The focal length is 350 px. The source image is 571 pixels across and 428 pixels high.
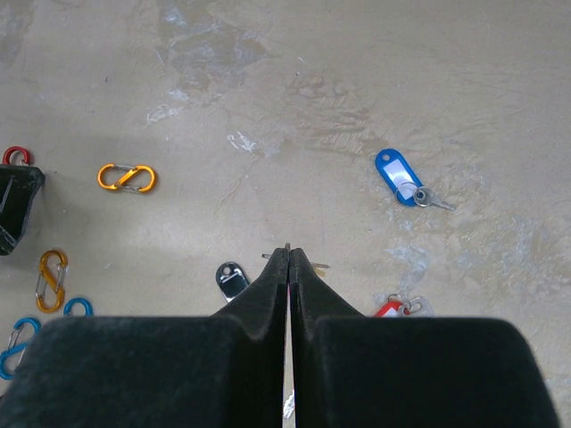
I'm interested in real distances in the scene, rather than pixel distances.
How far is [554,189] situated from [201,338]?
11.89 inches

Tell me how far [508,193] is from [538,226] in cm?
3.2

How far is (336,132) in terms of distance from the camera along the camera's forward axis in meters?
0.278

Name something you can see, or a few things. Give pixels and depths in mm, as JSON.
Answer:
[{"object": "blue-tagged key", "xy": [399, 176], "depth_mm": 265}]

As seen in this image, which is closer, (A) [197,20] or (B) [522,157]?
(B) [522,157]

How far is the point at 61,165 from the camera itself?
0.993 ft

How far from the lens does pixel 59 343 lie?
3.3 cm

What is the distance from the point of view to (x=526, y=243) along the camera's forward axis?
25.3 centimetres

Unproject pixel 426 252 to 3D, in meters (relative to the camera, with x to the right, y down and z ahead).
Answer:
(0.101, 0.025, 0.261)

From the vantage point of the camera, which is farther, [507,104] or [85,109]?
[85,109]

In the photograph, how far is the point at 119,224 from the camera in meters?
0.290

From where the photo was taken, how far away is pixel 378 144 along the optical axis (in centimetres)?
27.3

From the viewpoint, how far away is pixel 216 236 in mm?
280

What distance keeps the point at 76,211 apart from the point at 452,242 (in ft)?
1.006

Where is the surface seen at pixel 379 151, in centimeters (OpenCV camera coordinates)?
(6.9, -5.3, 27.3)

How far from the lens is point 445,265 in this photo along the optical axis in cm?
25.8

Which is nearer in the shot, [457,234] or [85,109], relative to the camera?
[457,234]

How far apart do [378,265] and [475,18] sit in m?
0.211
